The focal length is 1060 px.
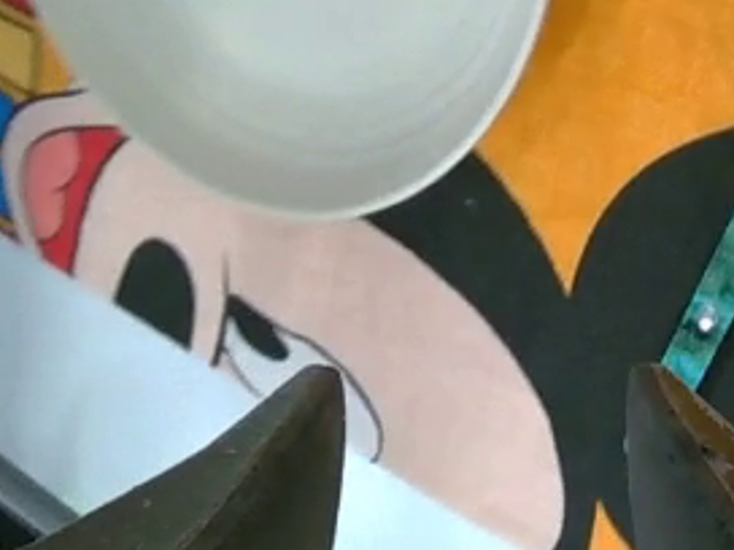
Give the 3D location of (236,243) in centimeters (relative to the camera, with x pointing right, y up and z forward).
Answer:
(-4.5, 1.1, 38.0)

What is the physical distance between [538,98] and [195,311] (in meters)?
0.18

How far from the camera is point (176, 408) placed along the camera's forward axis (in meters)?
0.44

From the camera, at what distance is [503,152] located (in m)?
0.30

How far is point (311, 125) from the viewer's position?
1.070 feet

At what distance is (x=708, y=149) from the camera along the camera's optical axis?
25.8 cm

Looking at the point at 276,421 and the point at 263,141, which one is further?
the point at 263,141

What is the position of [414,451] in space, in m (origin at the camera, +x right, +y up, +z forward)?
(0.017, -0.061, 0.370)

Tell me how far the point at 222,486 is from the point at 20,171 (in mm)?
364

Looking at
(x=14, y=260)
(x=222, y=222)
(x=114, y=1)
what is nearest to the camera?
(x=114, y=1)

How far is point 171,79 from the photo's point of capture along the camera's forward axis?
0.35 meters

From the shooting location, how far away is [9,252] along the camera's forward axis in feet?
1.53

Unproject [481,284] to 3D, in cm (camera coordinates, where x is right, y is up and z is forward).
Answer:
(3.5, -0.3, 32.1)

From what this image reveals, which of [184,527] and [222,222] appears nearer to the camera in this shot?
[184,527]

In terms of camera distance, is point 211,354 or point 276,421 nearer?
point 276,421

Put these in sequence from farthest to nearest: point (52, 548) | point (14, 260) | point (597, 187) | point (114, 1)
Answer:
point (14, 260), point (114, 1), point (597, 187), point (52, 548)

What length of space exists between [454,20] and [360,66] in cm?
3.9

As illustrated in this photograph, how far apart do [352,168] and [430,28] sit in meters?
0.05

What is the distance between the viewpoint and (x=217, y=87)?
0.35 metres

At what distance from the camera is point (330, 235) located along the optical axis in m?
0.35

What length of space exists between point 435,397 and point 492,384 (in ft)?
0.08

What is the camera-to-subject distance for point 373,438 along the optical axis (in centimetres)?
37.9

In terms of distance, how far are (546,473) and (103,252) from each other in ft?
0.65
